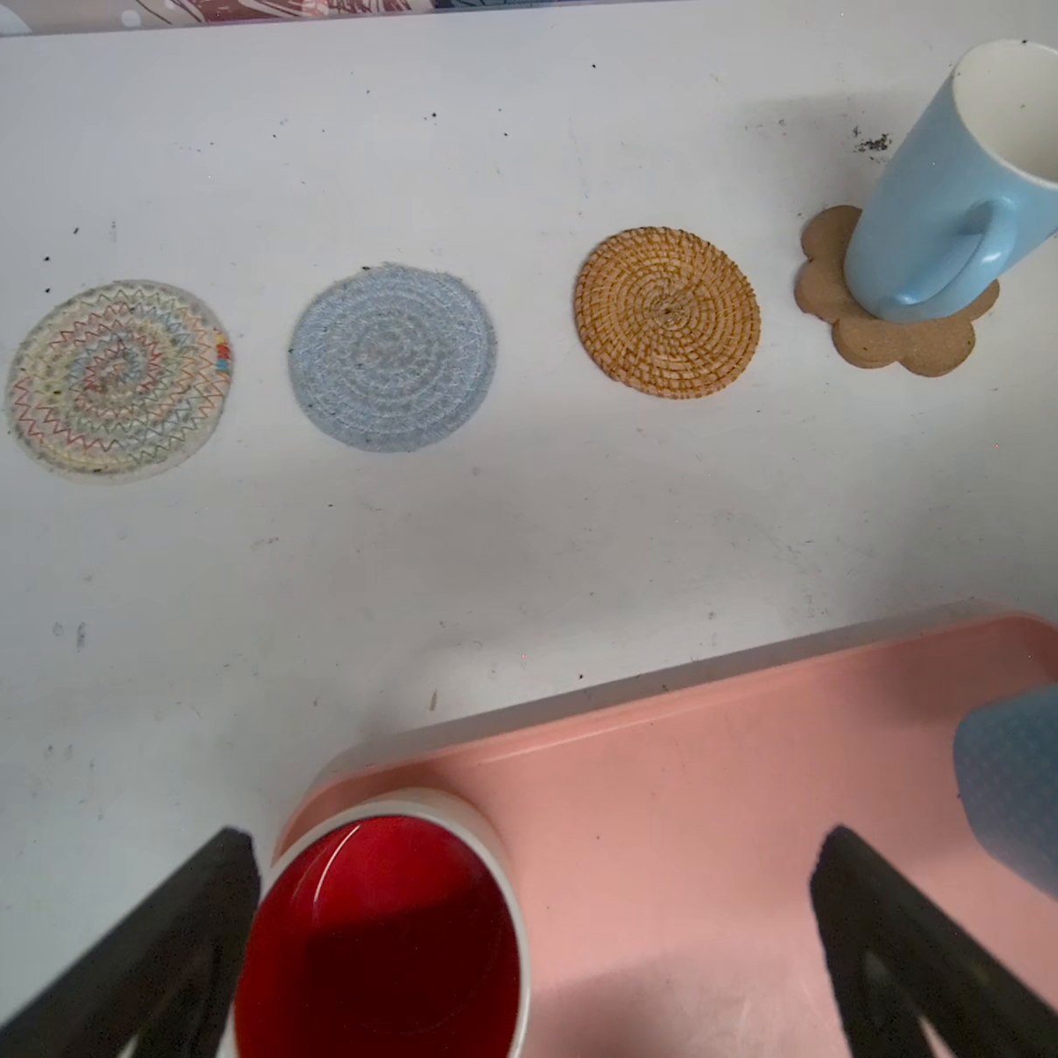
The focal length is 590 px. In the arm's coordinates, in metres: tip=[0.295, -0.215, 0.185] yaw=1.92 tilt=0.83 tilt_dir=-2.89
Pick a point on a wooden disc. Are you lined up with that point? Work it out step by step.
Wooden disc: pixel (666, 302)
Where the gripper would land if lowered straight down: (487, 791)
Gap right in the image ≈ 0.096 m
Gap up in the image ≈ 0.241 m
Image right, in the arm's axes = (cos(yaw), sin(yaw)) = (cos(1.92), sin(1.92)) = (-0.342, 0.940)
Image up, in the arm's axes = (-sin(yaw), cos(yaw)) = (-0.940, -0.342)
Move = gap right × image right + gap up × image up = 0.096 × (-0.342, 0.940) + 0.241 × (-0.940, -0.342) = (-0.259, 0.008) m
Goal = tip + move = (0.295, -0.215) + (-0.259, 0.008) = (0.036, -0.207) m
Length of the move = √((-0.259)² + 0.008²) = 0.259 m
Lined up (within 0.02 m)? 0.259 ≥ 0.02, so no
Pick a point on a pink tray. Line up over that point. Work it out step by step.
Pink tray: pixel (666, 791)
Where the gripper would land if lowered straight down: (487, 791)
Gap right in the image ≈ 0.079 m
Gap up in the image ≈ 0.000 m
Image right, in the arm's axes = (cos(yaw), sin(yaw)) = (cos(1.92), sin(1.92)) = (-0.342, 0.940)
Image up, in the arm's axes = (-sin(yaw), cos(yaw)) = (-0.940, -0.342)
Move = gap right × image right + gap up × image up = 0.079 × (-0.342, 0.940) + 0.000 × (-0.940, -0.342) = (-0.027, 0.074) m
Goal = tip + move = (0.295, -0.215) + (-0.027, 0.074) = (0.268, -0.141) m
Length of the move = √((-0.027)² + 0.074²) = 0.079 m
Lined up already (within 0.02 m)? 0.079 ≥ 0.02, so no
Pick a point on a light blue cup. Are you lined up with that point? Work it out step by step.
Light blue cup: pixel (971, 204)
Where the gripper would land if lowered straight down: (487, 791)
Gap right in the image ≈ 0.204 m
Gap up in the image ≈ 0.227 m
Image right, in the arm's axes = (cos(yaw), sin(yaw)) = (cos(1.92), sin(1.92)) = (-0.342, 0.940)
Image up, in the arm's axes = (-sin(yaw), cos(yaw)) = (-0.940, -0.342)
Move = gap right × image right + gap up × image up = 0.204 × (-0.342, 0.940) + 0.227 × (-0.940, -0.342) = (-0.283, 0.114) m
Goal = tip + move = (0.295, -0.215) + (-0.283, 0.114) = (0.012, -0.101) m
Length of the move = √((-0.283)² + 0.114²) = 0.305 m
Lined up (within 0.02 m)? 0.305 ≥ 0.02, so no
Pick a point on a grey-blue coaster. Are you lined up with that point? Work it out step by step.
Grey-blue coaster: pixel (395, 350)
Where the gripper would land if lowered straight down: (487, 791)
Gap right in the image ≈ -0.053 m
Gap up in the image ≈ 0.201 m
Image right, in the arm's axes = (cos(yaw), sin(yaw)) = (cos(1.92), sin(1.92)) = (-0.342, 0.940)
Image up, in the arm's axes = (-sin(yaw), cos(yaw)) = (-0.940, -0.342)
Move = gap right × image right + gap up × image up = -0.053 × (-0.342, 0.940) + 0.201 × (-0.940, -0.342) = (-0.171, -0.119) m
Goal = tip + move = (0.295, -0.215) + (-0.171, -0.119) = (0.124, -0.334) m
Length of the move = √((-0.171)² + (-0.119)²) = 0.208 m
Lined up (within 0.02 m)? 0.208 ≥ 0.02, so no
